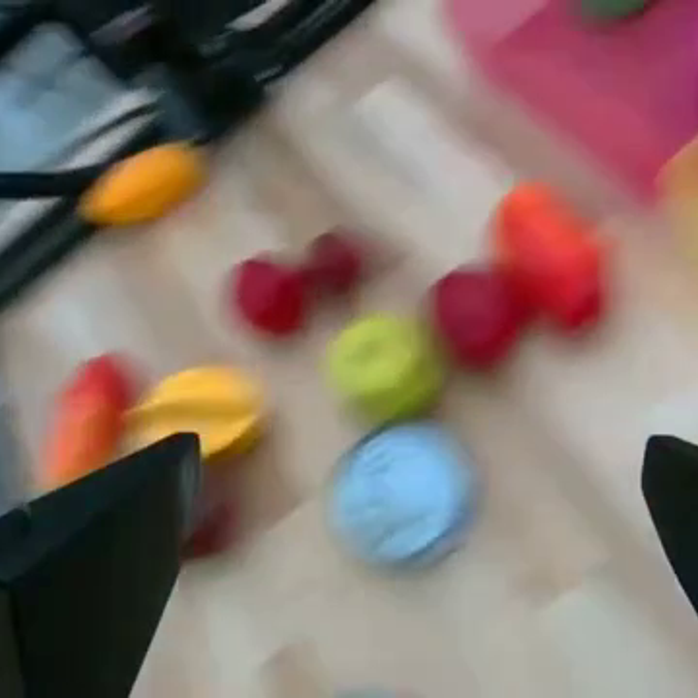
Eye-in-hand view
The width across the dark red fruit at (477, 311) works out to 5.6 cm.
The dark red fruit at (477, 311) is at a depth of 40.5 cm.
